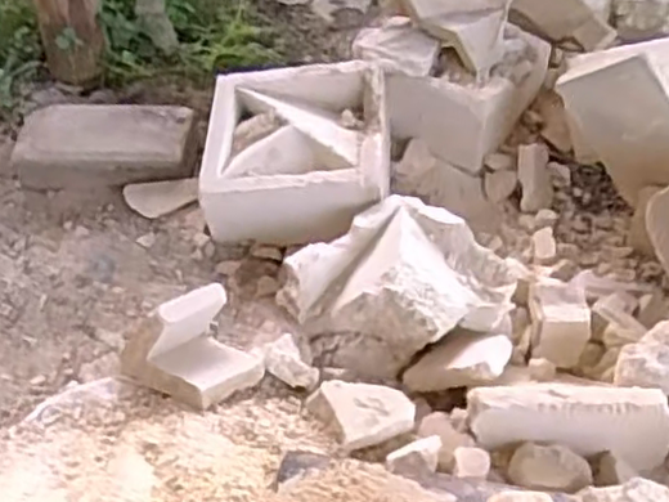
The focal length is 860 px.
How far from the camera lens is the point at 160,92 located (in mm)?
1203

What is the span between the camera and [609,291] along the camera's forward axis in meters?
0.89

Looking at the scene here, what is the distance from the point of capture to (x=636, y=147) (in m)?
0.94

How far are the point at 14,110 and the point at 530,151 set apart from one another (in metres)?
0.69

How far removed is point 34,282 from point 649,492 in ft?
2.18

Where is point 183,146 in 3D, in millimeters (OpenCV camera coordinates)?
(-185, -128, 1043)

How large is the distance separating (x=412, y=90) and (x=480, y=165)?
12.6 centimetres

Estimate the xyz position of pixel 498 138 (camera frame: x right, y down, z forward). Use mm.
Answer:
(202, -139, 1064)

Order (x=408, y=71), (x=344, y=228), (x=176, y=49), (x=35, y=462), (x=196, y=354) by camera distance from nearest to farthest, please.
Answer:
(x=35, y=462) < (x=196, y=354) < (x=344, y=228) < (x=408, y=71) < (x=176, y=49)

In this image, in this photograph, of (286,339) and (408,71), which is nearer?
(286,339)

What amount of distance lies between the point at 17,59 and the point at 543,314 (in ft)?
2.75

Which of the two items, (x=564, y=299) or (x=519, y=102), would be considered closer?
(x=564, y=299)

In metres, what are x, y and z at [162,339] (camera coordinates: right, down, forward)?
(-0.158, 0.081, 0.785)

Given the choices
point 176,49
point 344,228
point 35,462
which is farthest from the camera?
point 176,49

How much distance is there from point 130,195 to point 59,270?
0.13 m

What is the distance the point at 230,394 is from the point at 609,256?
472mm

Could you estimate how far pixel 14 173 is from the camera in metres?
1.08

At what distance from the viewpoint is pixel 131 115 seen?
1071mm

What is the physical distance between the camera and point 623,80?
88.8 centimetres

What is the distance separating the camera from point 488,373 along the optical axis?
0.78 metres

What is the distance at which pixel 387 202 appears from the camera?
0.90 meters

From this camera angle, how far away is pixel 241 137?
99.7 cm
